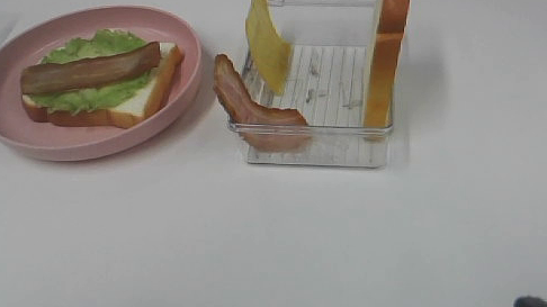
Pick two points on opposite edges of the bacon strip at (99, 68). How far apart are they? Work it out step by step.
Real span ≈ 12.5 cm
Edges: (21, 84), (160, 57)
Apparent span = sqrt((160 - 21)^2 + (84 - 57)^2) = 142 px
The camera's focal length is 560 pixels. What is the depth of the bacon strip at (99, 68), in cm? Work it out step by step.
Depth = focal length * real span / apparent span = 560 * 12.5 / 142 = 49.3 cm
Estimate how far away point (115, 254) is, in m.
0.43
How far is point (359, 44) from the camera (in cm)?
58.5
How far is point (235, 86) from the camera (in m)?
0.45
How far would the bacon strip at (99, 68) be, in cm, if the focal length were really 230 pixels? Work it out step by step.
Depth = focal length * real span / apparent span = 230 * 12.5 / 142 = 20.2 cm
